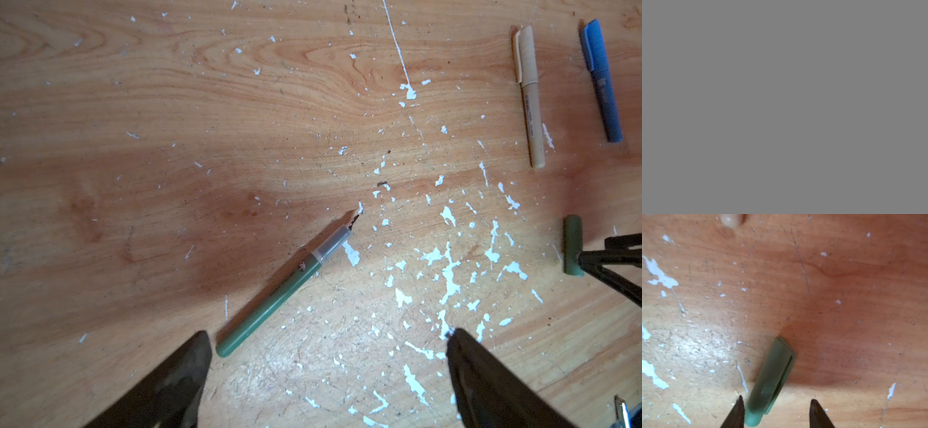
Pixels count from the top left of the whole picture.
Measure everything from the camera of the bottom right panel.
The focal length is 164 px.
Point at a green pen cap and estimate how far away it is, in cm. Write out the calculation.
Pixel: (770, 378)
Edges: (748, 426), (788, 342)
Size in pixels = sqrt((788 - 748)^2 + (426 - 342)^2) = 93 px
Actual size: about 5.5 cm
Distance from the camera = focal length * actual size / size in pixels = 164 * 5.5 / 93 = 9.7 cm
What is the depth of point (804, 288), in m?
0.094
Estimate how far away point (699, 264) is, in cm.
8.9
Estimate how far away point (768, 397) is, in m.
0.100
